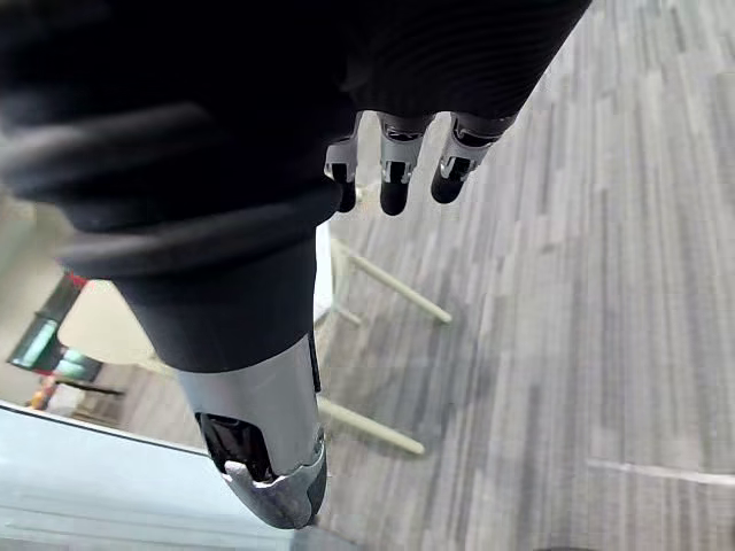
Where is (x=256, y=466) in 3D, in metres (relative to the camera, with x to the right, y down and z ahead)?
(-0.023, 0.041, 0.081)

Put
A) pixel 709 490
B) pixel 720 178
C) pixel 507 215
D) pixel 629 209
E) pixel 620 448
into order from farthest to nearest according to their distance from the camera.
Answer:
pixel 507 215 → pixel 629 209 → pixel 720 178 → pixel 620 448 → pixel 709 490

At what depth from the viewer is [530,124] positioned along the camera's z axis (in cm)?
118.1

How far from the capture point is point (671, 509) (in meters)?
0.490

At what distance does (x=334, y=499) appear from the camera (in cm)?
95.9

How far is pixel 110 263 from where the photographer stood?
0.054 metres

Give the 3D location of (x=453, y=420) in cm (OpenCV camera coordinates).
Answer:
(22.4, 31.2, 81.9)

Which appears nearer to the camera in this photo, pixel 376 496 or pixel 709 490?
pixel 709 490

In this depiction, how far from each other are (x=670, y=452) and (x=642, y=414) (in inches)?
2.57

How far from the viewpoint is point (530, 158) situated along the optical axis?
1.093m

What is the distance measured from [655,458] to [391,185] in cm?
65.1

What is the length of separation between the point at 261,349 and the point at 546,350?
81.1cm

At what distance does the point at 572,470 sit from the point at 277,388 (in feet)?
2.368

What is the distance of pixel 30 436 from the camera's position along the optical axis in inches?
25.53

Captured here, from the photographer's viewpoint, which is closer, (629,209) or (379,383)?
(629,209)

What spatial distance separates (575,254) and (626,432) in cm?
40.3

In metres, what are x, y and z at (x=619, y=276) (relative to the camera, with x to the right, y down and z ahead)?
(0.540, -0.025, 0.718)

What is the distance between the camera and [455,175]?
0.534ft

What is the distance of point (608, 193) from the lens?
32.89 inches

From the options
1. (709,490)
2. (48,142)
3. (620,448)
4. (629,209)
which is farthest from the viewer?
(629,209)

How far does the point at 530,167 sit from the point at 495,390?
706 mm

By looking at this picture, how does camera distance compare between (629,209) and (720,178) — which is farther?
(629,209)

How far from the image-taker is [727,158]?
677 mm
